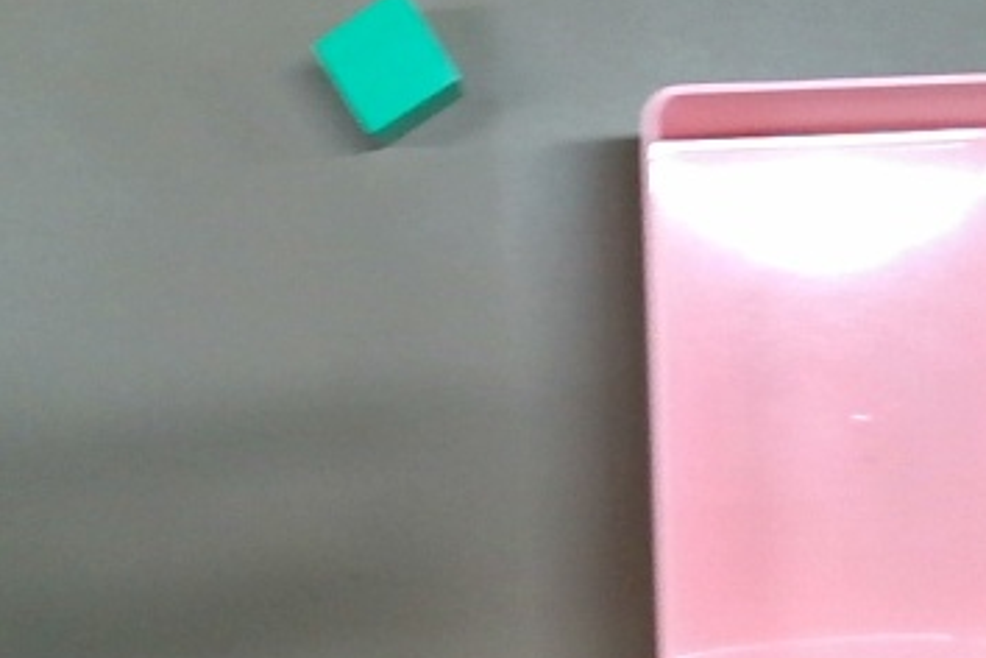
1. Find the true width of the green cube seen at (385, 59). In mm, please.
51 millimetres
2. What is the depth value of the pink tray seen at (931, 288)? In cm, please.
About 55.6 centimetres.
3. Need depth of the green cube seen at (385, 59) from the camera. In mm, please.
Its depth is about 489 millimetres.
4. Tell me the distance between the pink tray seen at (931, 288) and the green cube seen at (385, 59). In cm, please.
It comes to 29.6 centimetres.
